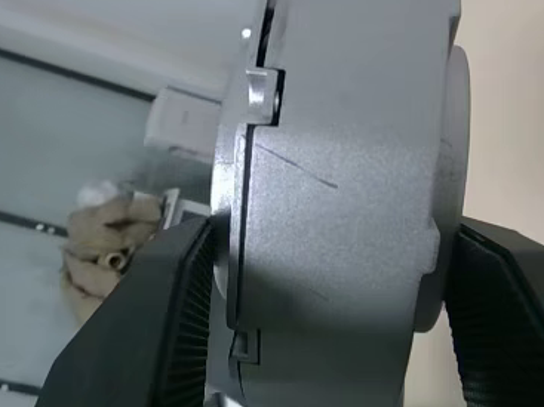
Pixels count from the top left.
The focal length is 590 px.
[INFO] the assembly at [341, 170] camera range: 3.3 inches
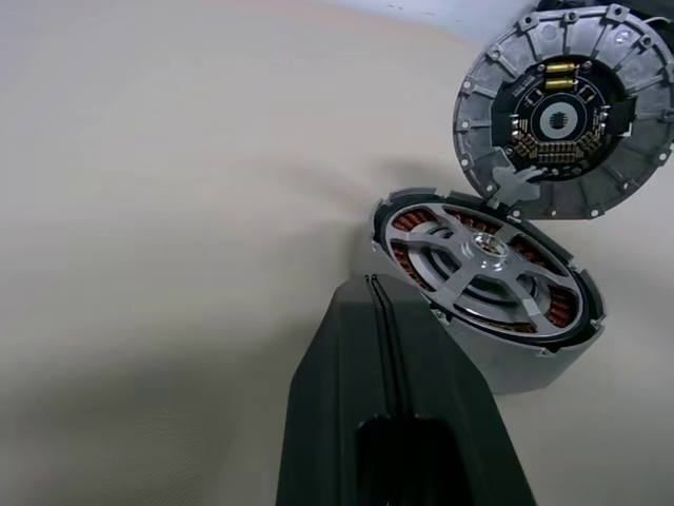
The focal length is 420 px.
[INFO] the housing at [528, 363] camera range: 5.1 inches
